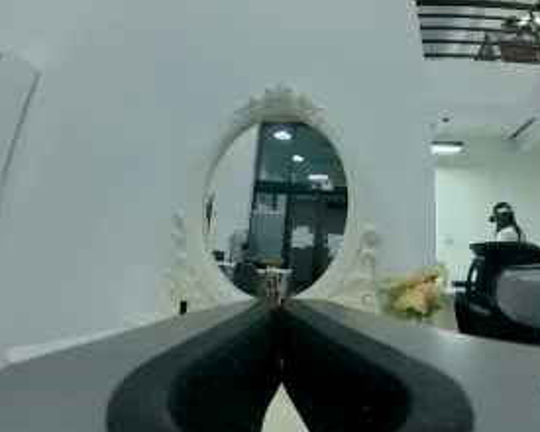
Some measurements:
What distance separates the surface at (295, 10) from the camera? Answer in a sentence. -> The distance from the camera to the surface at (295, 10) comes out to 950 mm.
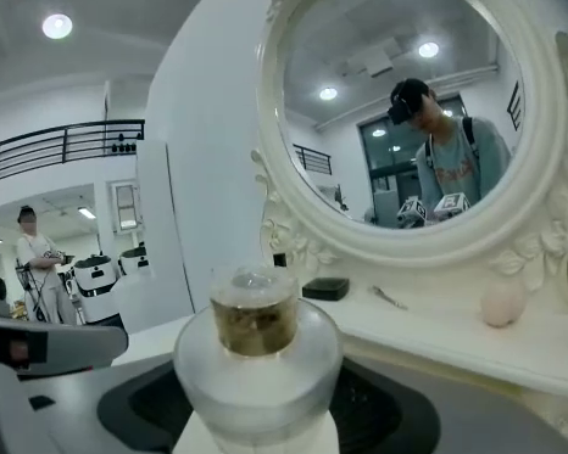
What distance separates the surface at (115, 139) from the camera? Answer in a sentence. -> The distance from the camera to the surface at (115, 139) comes out to 2508 mm.
